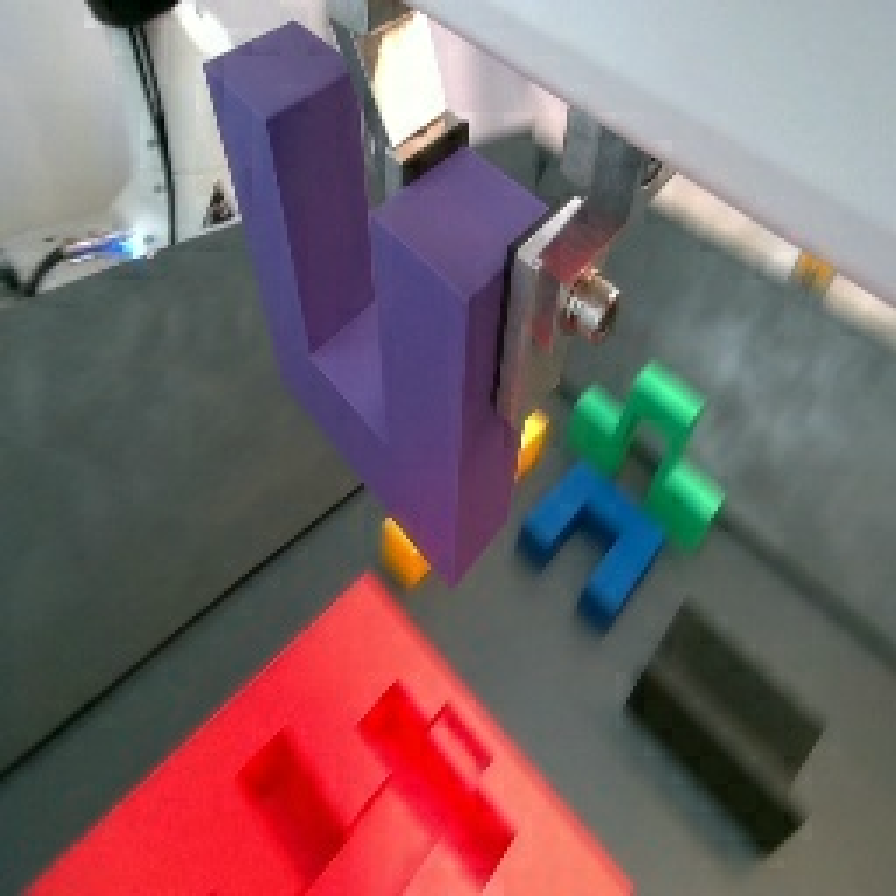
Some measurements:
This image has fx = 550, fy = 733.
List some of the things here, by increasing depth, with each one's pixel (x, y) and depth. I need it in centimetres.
1. red board with slots: [358, 761], 33.4 cm
2. black plastic block: [740, 733], 43.6 cm
3. yellow block: [400, 558], 47.0 cm
4. green plastic block: [663, 400], 52.2 cm
5. blue U-shaped block: [589, 502], 52.9 cm
6. green plastic block: [684, 502], 53.5 cm
7. yellow block: [533, 439], 56.0 cm
8. green plastic block: [596, 435], 58.8 cm

